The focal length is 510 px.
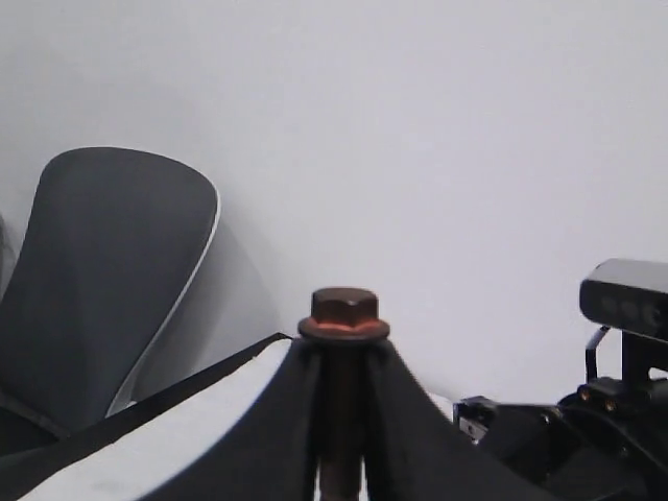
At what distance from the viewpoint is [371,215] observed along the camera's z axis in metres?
0.79

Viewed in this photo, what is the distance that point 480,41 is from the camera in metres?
0.67

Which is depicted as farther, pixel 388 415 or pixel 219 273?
pixel 219 273

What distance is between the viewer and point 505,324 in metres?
0.74

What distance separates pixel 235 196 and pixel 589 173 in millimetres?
546

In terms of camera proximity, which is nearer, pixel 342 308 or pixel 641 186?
pixel 342 308

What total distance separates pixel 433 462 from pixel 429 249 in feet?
2.31

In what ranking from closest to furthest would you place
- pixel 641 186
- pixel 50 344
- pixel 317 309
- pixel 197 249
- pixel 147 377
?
pixel 317 309
pixel 641 186
pixel 197 249
pixel 50 344
pixel 147 377

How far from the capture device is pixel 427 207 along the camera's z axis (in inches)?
29.57

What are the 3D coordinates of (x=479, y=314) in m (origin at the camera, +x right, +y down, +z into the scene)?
(0.211, 0.126, 0.753)

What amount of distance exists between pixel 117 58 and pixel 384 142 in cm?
52.4

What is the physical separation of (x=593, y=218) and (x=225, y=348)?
2.139ft

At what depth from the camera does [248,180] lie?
0.87m

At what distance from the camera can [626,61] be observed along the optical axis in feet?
2.01

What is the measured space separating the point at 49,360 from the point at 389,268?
61.6 cm

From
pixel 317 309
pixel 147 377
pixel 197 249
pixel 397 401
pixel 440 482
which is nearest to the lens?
pixel 440 482

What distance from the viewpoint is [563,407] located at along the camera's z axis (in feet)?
0.73

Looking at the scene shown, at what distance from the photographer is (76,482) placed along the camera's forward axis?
47.5cm

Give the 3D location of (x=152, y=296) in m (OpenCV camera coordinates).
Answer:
(-0.282, 0.107, 0.802)

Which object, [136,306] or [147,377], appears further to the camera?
[147,377]

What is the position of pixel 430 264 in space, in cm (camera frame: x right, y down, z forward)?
(14.2, 5.5, 76.8)

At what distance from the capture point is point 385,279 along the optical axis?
801 millimetres

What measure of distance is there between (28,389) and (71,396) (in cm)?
14.7
